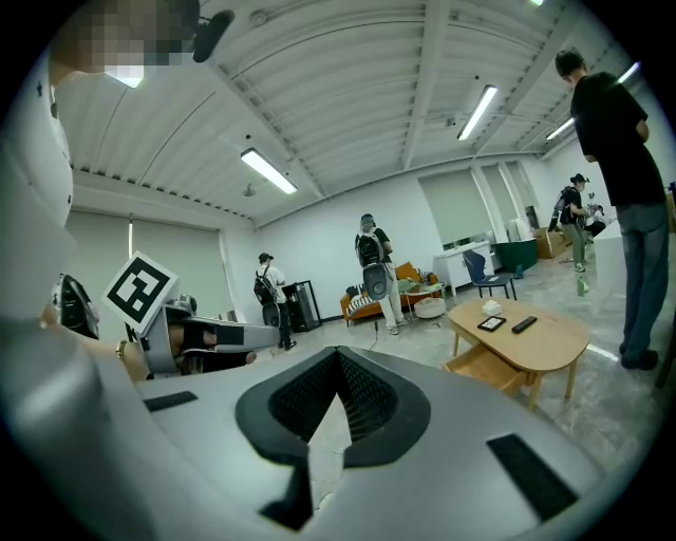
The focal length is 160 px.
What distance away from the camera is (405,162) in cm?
269.8

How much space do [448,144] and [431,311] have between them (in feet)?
11.069

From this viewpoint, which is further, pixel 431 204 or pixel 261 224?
pixel 261 224

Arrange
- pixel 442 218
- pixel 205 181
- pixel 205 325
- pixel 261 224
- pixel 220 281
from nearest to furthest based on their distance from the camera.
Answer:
1. pixel 205 325
2. pixel 205 181
3. pixel 220 281
4. pixel 442 218
5. pixel 261 224

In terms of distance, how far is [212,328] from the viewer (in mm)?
118

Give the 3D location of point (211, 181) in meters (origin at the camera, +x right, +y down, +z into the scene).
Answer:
(-1.937, -1.371, 1.915)

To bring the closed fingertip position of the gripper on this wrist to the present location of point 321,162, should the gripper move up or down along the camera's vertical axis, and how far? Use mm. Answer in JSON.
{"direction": "up", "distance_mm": 1910}

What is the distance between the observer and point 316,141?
1934 millimetres

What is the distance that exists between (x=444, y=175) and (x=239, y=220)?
4.831 m

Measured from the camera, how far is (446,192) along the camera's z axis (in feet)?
9.745

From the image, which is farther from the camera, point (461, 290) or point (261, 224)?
point (261, 224)

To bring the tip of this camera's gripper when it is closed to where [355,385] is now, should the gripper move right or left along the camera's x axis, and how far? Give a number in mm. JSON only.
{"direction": "right", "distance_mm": 18}

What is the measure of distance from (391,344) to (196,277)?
10.420 feet

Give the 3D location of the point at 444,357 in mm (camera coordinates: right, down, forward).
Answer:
(954, 783, 1145)

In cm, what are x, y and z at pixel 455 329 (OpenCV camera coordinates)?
(85.8, 43.1, 94.8)

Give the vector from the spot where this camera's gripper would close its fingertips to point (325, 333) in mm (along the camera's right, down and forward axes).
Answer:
(-182, 1103, 2641)

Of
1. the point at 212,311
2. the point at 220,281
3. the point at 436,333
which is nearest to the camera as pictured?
the point at 436,333

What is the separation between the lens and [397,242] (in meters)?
3.135

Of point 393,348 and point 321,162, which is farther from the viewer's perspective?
point 321,162

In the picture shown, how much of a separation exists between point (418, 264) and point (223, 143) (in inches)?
149.29

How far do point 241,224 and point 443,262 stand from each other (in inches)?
169.90

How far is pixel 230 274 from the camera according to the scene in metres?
2.806

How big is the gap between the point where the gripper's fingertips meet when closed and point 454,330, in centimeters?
130.3

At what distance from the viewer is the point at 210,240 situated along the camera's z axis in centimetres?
266.2

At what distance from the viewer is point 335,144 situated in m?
2.090

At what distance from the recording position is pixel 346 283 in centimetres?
332.6

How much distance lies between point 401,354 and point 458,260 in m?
2.104
